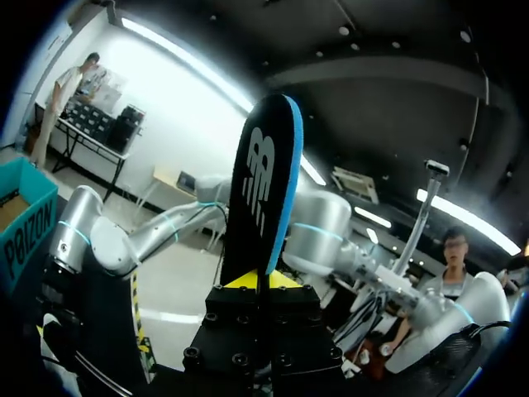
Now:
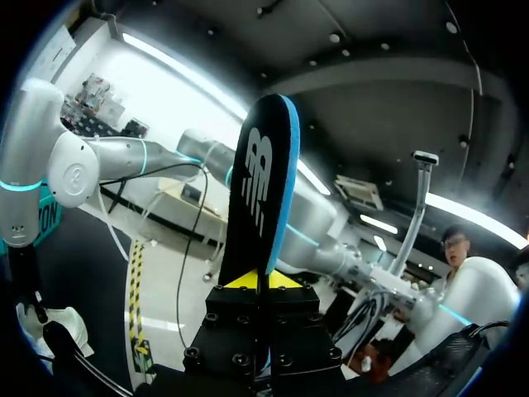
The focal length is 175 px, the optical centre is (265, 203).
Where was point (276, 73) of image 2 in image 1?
[280, 61]
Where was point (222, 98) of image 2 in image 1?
[222, 85]
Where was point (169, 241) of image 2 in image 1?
hidden
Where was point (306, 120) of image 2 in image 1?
[306, 110]
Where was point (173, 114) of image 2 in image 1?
[171, 100]
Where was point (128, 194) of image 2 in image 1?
[123, 183]
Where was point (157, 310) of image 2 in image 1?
[155, 303]
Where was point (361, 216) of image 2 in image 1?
[356, 208]
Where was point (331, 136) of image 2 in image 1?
[330, 128]
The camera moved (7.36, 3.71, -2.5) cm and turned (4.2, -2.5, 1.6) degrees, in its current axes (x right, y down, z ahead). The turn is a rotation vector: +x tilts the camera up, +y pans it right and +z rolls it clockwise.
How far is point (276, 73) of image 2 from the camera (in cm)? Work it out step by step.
Same point in image 1: (280, 61)
Lens distortion: too large to triangulate
Depth by eye ~ 232.5 cm
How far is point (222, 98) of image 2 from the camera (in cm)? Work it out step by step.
Same point in image 1: (222, 85)
Lens distortion: too large to triangulate
Depth by eye ~ 248.3 cm
